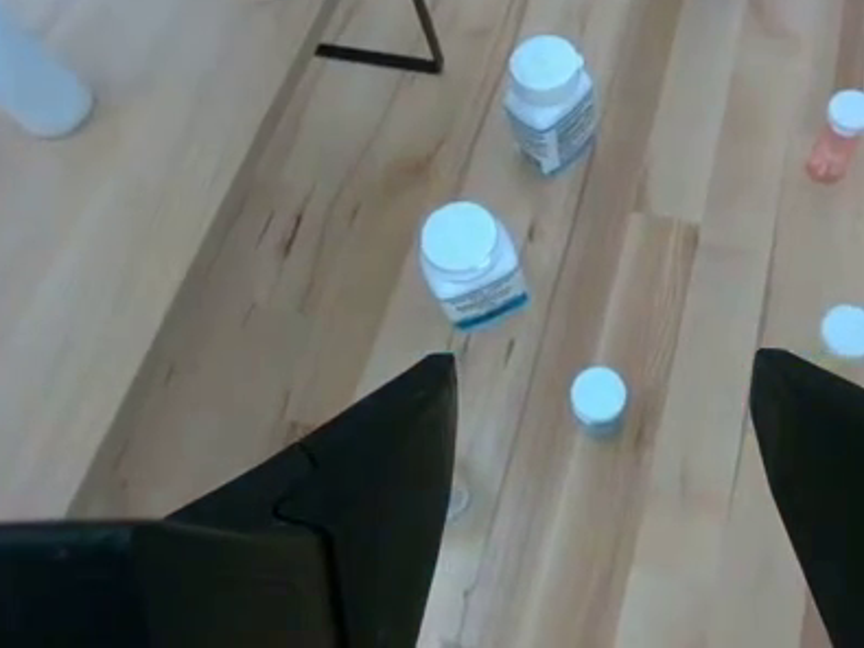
When a scanner sweeps this picture from top to bottom, does it reach the white cap near (x=849, y=331) earlier than the small bottle near (x=547, y=101)? No
If someone said the small bottle near (x=547, y=101) is to the right of the white cap near (x=849, y=331) in this photo, would they be wrong? Yes
Suppose this picture is shown in an ordinary, unmirrored preview. Does the white cap near (x=849, y=331) appear on the left or right side of the small bottle near (x=547, y=101)? Right
If pixels are streamed from the bottom row upward, does the white cap near (x=849, y=331) arrive before the small bottle near (x=547, y=101)? Yes
